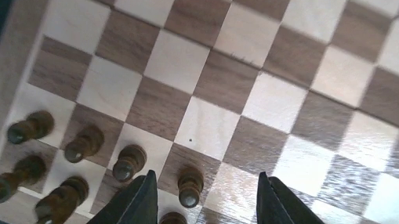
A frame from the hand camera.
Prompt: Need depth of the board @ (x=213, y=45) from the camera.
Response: 17.6 centimeters.

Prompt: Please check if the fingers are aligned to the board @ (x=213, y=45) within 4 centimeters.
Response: Yes.

